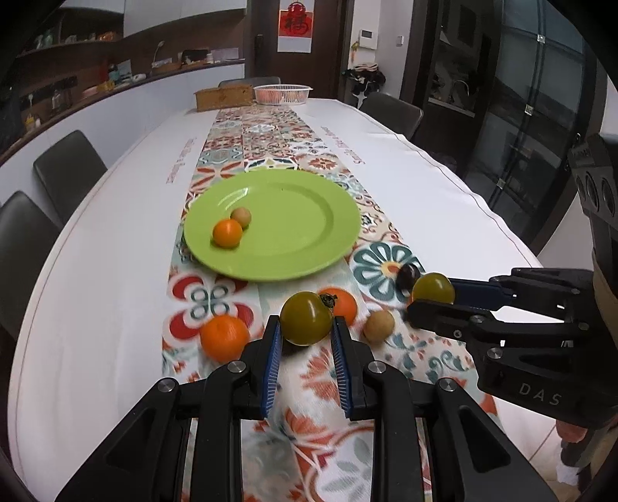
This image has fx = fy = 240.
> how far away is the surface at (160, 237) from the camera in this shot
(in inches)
10.7 in
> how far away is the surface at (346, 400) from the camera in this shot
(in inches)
2.9 in
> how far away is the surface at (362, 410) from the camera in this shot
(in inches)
2.6 in
